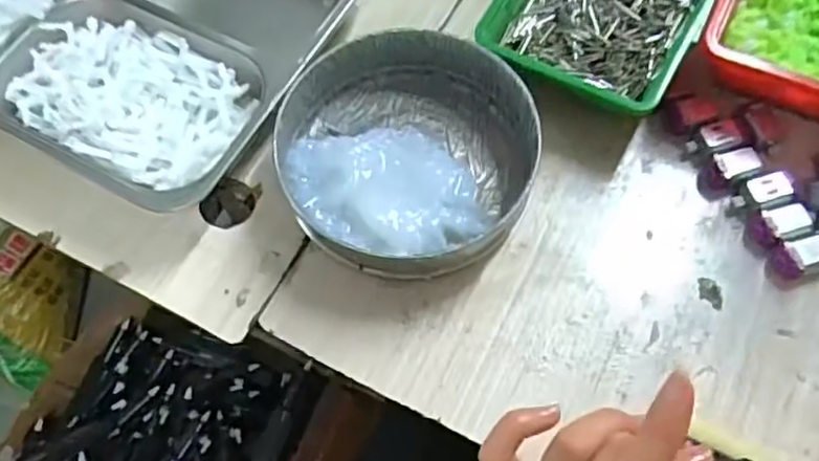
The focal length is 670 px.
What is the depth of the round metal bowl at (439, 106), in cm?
37.8
